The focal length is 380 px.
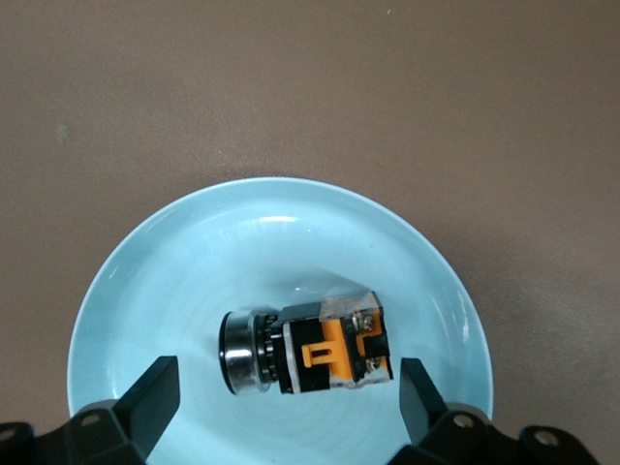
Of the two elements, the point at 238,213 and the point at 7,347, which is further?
the point at 7,347

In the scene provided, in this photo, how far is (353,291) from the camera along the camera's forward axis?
167 millimetres

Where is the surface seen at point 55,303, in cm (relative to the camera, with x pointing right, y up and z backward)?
(-12.7, -3.3, -18.3)

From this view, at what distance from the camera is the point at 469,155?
169 millimetres

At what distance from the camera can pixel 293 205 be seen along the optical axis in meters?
0.16

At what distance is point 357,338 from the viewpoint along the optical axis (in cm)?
14.3

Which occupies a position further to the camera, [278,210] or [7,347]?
[7,347]

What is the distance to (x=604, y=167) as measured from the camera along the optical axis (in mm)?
166

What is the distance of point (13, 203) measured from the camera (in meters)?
0.18

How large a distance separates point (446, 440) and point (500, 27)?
0.554ft

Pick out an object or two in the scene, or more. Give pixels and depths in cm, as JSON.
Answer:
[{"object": "light blue dish", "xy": [145, 281], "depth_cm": 16.9}, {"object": "orange switch", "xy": [320, 349], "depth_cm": 14.2}]

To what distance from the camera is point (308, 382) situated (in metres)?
0.14

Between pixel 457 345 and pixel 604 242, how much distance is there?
0.08 meters

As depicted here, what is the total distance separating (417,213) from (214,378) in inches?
4.73

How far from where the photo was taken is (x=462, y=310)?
6.15 inches

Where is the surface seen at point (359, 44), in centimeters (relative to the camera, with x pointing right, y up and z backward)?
(2.1, 8.8, -17.0)

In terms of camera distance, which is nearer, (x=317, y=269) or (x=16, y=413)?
(x=317, y=269)

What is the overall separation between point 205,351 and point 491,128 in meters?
0.17
